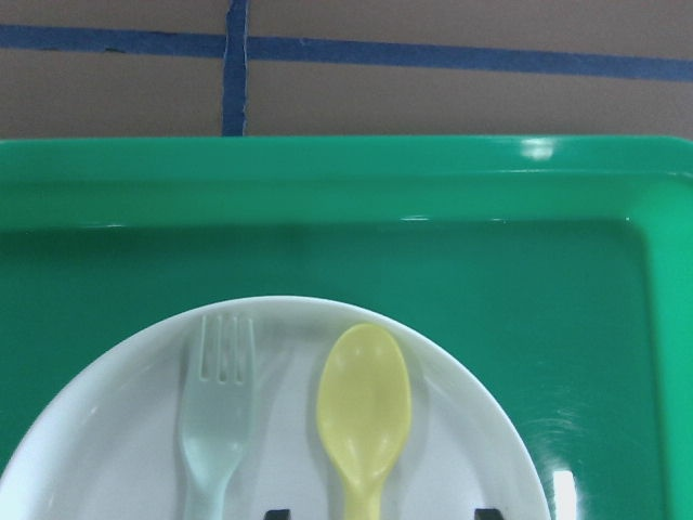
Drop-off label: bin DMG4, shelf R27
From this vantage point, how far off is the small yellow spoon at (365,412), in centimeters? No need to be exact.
18
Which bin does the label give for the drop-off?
The label gives bin DMG4.
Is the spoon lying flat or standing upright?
The spoon is lying flat.
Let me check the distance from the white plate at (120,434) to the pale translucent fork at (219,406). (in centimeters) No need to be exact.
3
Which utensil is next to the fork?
The yellow spoon
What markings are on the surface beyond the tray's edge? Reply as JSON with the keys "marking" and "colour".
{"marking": "straight crossing lines", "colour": "blue"}
